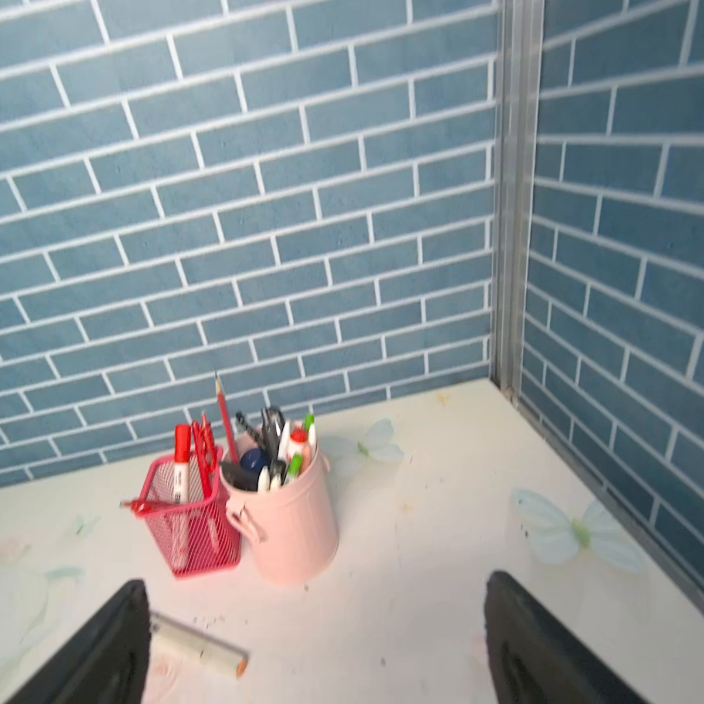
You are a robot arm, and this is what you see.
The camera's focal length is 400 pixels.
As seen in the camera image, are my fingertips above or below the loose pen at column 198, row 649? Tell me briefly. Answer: The fingertips appear above the loose pen at column 198, row 649 in the camera image.
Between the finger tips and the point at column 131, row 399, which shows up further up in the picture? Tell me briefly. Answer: The point at column 131, row 399 is further up in the picture.
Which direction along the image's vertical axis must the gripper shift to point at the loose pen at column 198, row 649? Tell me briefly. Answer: Down from the camera's view.
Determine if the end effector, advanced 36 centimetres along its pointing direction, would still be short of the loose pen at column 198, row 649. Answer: No.
